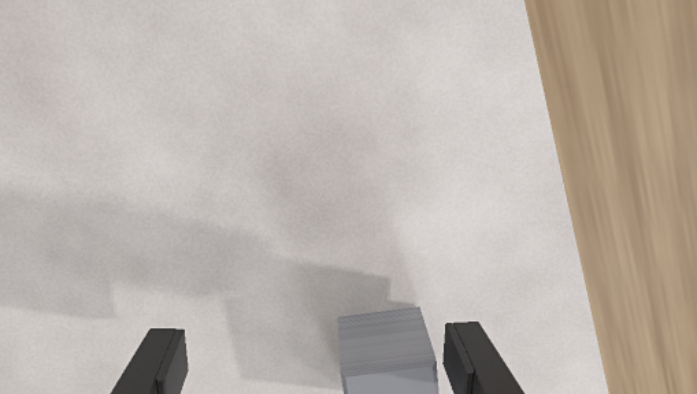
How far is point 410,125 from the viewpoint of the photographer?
0.547 feet

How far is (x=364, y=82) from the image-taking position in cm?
16.3

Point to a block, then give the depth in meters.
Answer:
(389,382), 0.155 meters

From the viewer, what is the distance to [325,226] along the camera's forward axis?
0.174m

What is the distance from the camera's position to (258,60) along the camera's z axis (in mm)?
160

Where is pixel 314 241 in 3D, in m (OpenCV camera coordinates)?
(-0.010, 0.013, 0.176)

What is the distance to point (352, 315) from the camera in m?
0.182

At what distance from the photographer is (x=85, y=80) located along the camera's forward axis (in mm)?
160

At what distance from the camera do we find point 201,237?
0.570ft

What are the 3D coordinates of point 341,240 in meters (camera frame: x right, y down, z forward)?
(-0.002, 0.013, 0.176)

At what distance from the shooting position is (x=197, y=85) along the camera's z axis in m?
0.161
